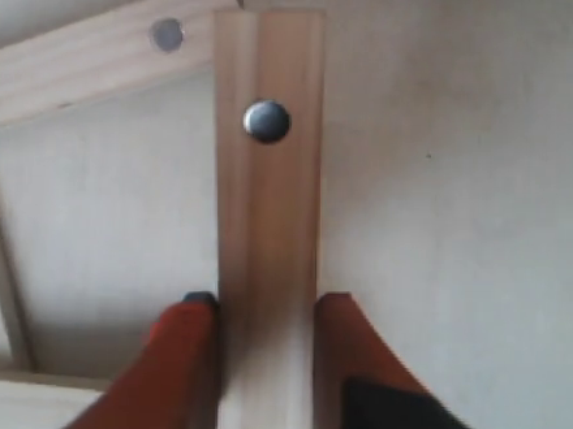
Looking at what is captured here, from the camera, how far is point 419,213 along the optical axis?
15.6 cm

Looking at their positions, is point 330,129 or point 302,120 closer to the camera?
point 302,120

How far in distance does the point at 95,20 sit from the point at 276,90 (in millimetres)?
78

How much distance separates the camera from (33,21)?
0.545 ft

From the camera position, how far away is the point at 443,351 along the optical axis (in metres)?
0.16

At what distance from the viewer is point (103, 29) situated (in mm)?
153

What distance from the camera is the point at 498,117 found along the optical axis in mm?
152

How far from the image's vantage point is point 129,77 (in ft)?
0.51

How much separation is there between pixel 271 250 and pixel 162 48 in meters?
0.07

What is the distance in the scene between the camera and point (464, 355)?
157 mm

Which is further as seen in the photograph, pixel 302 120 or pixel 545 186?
pixel 545 186

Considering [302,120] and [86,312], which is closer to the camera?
[302,120]

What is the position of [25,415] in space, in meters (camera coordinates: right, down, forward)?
(-0.066, 0.050, 0.165)

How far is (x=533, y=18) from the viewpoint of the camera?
0.490ft

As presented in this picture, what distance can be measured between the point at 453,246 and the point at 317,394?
0.267 feet

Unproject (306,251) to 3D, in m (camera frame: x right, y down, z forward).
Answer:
(0.003, 0.006, 0.104)

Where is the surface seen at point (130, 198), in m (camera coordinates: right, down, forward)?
(-0.040, -0.004, 0.164)

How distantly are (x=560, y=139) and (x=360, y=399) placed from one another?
0.10 m

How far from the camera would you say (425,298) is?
0.16 m

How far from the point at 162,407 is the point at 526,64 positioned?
0.385ft

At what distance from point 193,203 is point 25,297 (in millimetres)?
53
